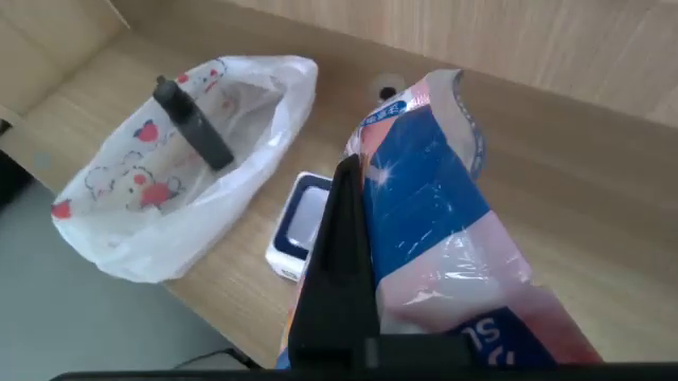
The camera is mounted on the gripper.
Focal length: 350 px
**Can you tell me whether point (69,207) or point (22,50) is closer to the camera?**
Point (69,207).

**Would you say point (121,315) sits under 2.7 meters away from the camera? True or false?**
True.

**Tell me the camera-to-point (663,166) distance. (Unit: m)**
Around 0.366 meters.

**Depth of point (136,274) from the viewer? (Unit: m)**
Around 0.379 meters.

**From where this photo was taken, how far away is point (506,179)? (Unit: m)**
Around 0.394 meters.

